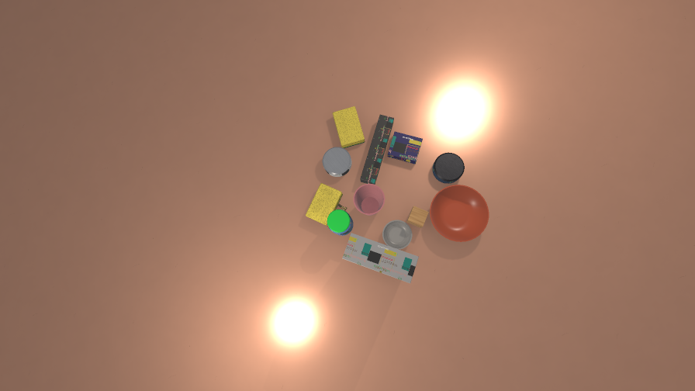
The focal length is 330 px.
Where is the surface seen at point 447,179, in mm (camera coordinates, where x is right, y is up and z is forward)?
(279, 45, 925)

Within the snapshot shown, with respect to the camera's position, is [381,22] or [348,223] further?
[381,22]

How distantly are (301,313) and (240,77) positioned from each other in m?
0.766

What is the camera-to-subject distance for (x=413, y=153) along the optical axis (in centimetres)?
95.5

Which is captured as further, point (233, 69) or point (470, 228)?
point (233, 69)

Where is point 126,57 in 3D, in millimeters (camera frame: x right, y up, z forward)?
(-762, 475, 1139)

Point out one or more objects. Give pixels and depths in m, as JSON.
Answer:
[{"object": "box", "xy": [377, 150], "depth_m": 0.955}, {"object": "sponge", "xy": [348, 127], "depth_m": 0.985}, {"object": "can", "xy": [448, 167], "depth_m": 0.930}]

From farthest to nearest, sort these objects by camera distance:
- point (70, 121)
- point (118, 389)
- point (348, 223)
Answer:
point (70, 121), point (118, 389), point (348, 223)

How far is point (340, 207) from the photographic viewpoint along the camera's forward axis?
96.4 centimetres

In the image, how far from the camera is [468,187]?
906 mm

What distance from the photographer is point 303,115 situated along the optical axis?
103.9 centimetres

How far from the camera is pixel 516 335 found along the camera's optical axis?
0.867m

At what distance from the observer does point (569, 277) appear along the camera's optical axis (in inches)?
34.69

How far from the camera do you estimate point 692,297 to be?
846 mm

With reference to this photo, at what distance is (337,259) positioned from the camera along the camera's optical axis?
94.5 cm

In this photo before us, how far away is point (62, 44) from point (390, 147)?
1.225 m

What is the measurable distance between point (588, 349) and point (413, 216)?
0.554 metres

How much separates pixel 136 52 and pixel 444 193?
1.132 metres
